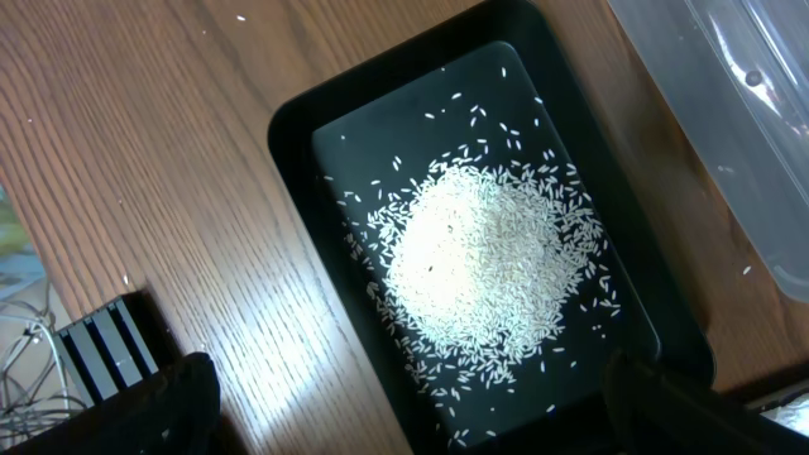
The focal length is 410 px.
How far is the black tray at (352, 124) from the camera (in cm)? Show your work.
Real size ≈ 19.8 cm
Edge pixels: (352, 322), (627, 185)
Size in the image = sqrt((627 - 352)^2 + (322 - 185)^2) = 307 px
Depth = focal length * real size / size in the image = 410 * 19.8 / 307 = 26.4 cm
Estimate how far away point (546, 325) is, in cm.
28.0
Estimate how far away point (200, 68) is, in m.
0.297
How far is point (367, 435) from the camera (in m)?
0.289
